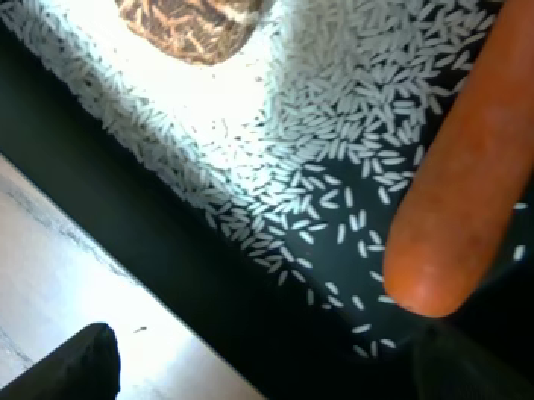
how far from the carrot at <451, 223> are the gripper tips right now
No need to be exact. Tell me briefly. I estimate 7 cm.
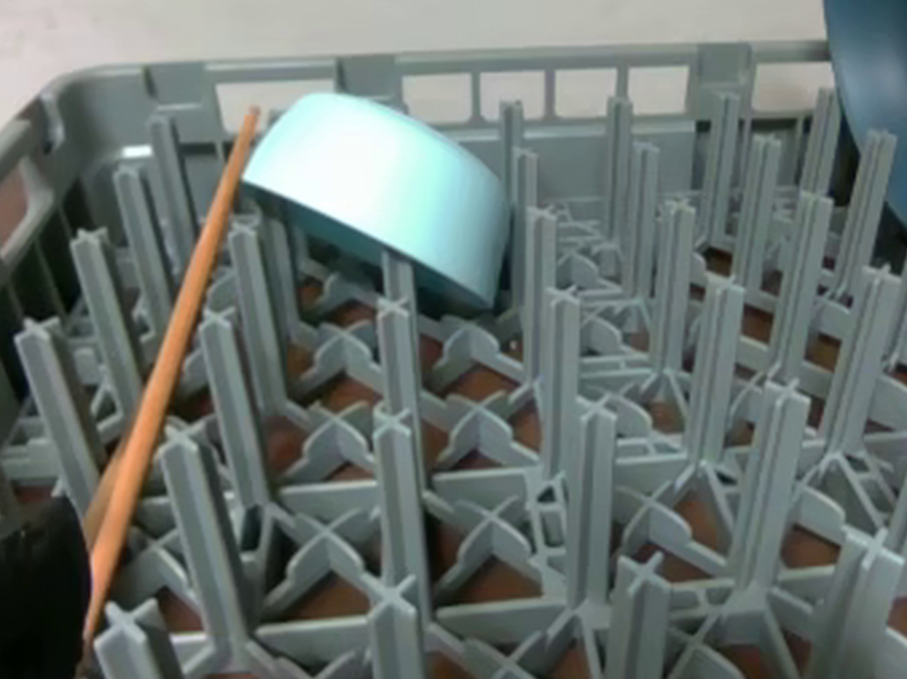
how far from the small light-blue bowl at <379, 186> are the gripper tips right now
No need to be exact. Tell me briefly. I estimate 23 cm.
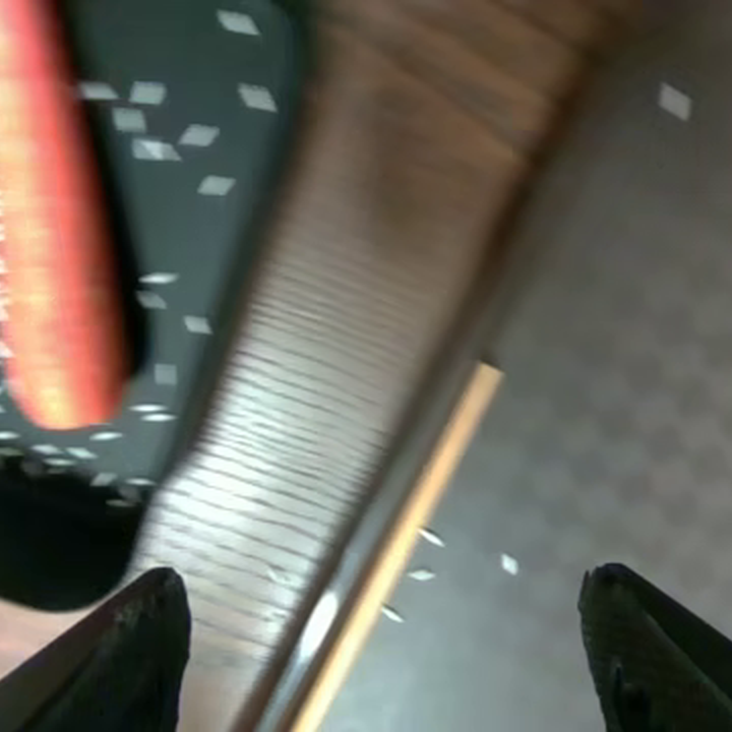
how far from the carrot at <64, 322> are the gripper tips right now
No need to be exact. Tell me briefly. I estimate 12 cm.
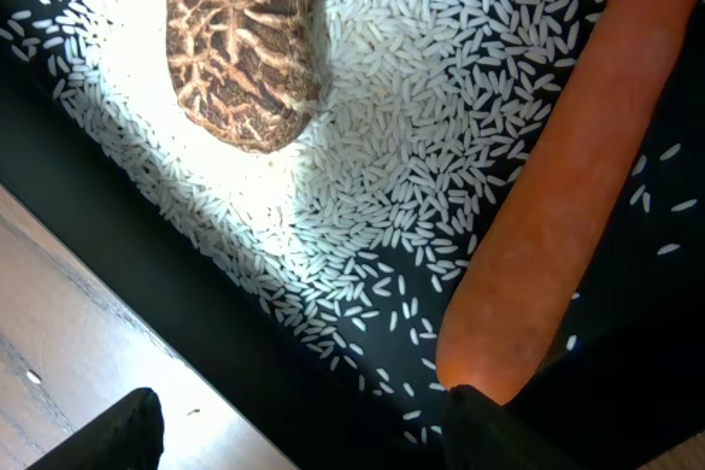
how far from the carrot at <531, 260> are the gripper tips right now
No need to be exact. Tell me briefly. I estimate 8 cm.
